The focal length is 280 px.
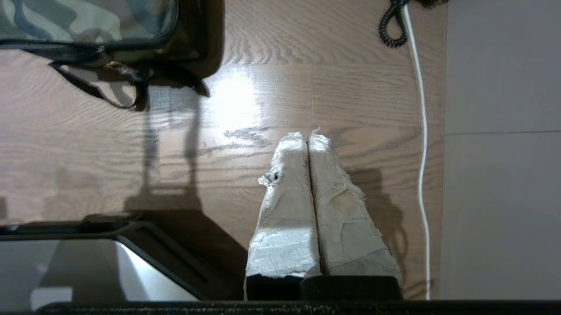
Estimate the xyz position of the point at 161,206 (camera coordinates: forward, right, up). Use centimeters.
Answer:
(61.2, -26.1, -10.5)

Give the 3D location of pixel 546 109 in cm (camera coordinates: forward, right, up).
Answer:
(35.3, 33.4, 6.1)

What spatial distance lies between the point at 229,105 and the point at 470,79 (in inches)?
17.96

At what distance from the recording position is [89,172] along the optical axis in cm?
60.9

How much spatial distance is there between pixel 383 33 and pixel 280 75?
0.225 meters

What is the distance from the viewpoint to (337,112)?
58.9 cm

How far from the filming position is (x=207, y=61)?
1.930 ft

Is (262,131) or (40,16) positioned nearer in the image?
(40,16)

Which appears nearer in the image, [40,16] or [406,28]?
[40,16]

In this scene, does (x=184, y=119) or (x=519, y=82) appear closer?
(x=519, y=82)

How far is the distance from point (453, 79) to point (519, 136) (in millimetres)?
201

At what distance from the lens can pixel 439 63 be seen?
577 mm

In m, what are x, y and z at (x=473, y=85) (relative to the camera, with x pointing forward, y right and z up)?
(0.493, 0.337, 0.128)

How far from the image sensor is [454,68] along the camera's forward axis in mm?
548

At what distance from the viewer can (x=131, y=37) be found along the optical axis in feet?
1.390

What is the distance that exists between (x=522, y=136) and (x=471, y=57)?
18.2 centimetres

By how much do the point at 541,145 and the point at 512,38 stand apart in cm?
16.5

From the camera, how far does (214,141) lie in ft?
1.969

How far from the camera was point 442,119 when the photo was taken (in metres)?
0.585

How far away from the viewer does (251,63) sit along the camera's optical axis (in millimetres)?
588

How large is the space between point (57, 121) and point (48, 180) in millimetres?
131
